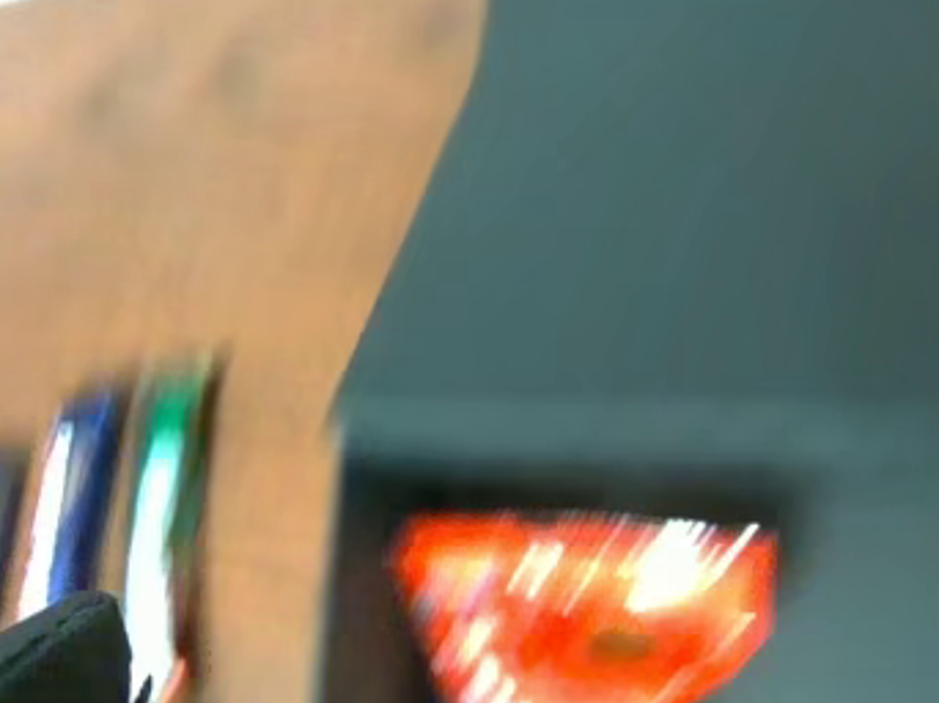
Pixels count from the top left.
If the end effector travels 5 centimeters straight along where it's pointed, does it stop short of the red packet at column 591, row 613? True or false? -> true
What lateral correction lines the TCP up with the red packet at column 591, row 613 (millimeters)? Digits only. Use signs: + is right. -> 12
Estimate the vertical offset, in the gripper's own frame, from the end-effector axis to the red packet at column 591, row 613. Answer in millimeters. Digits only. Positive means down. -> 110
